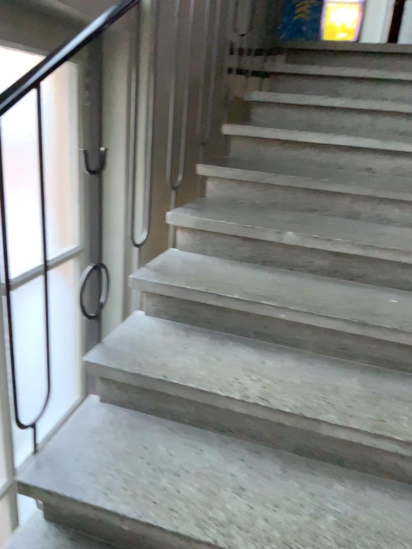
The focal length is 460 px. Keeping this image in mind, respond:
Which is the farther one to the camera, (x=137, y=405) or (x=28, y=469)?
(x=137, y=405)

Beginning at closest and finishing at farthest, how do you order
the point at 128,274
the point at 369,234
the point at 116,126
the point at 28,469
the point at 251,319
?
the point at 28,469, the point at 251,319, the point at 369,234, the point at 116,126, the point at 128,274

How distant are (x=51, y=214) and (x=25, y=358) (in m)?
0.71

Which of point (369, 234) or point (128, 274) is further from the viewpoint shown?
point (128, 274)

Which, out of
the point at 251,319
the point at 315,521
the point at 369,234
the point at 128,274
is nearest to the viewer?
the point at 315,521

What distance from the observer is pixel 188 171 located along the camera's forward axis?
9.93 feet

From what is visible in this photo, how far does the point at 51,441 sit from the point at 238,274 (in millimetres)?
826

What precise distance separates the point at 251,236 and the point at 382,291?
510mm

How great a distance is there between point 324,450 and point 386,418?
193mm

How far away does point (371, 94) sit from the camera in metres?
2.39

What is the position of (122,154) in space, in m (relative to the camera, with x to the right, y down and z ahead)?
(-0.39, -0.54, 2.17)

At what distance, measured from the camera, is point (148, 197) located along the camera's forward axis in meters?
2.44

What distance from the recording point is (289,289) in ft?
5.12

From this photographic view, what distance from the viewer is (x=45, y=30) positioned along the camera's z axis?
5.39ft

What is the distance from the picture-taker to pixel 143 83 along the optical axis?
219cm

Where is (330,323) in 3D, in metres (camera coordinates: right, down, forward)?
(0.40, 0.18, 1.44)

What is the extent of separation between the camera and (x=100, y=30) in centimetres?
177

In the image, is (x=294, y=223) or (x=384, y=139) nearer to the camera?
(x=294, y=223)

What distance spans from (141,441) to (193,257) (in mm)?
762

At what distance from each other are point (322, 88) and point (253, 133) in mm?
602

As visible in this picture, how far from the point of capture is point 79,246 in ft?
5.01

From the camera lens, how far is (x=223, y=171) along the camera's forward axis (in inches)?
81.1

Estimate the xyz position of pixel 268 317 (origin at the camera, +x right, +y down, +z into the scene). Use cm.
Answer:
(21, 16, 150)
